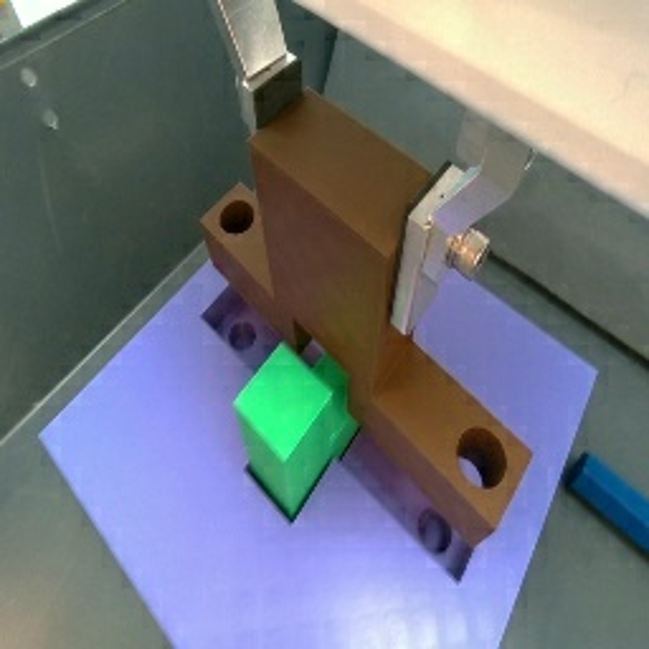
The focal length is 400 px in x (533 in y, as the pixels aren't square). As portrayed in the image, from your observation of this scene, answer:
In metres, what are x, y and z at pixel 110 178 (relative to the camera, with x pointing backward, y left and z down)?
(-0.276, 0.145, -0.077)

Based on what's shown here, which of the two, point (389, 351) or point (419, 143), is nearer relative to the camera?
point (389, 351)

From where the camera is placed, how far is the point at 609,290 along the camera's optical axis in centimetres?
30.0

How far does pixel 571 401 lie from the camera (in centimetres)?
22.5

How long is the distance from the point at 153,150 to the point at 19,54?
8.7 centimetres

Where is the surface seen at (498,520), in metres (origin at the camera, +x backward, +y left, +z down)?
(-0.144, -0.066, 0.054)

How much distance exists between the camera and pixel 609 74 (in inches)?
2.33

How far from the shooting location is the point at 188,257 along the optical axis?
1.125ft

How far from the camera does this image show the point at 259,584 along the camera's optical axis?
183 mm

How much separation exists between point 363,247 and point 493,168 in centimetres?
3.7

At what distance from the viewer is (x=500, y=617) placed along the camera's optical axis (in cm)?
17.7

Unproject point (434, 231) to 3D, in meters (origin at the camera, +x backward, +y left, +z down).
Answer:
(-0.104, -0.031, -0.018)

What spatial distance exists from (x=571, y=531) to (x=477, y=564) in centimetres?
10.2

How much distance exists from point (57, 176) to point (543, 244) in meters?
0.357

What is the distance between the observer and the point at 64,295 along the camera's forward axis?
273mm

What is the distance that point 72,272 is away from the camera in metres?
0.273

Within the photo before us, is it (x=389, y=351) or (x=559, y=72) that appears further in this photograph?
(x=389, y=351)

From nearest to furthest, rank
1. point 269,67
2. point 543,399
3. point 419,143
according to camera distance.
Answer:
1. point 269,67
2. point 543,399
3. point 419,143

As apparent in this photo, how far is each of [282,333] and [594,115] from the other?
0.159 m

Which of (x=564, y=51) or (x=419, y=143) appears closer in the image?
(x=564, y=51)

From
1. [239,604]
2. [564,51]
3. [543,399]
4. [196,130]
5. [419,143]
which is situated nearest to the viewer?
[564,51]

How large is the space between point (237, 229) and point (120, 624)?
180 millimetres

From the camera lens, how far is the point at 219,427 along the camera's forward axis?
0.710ft
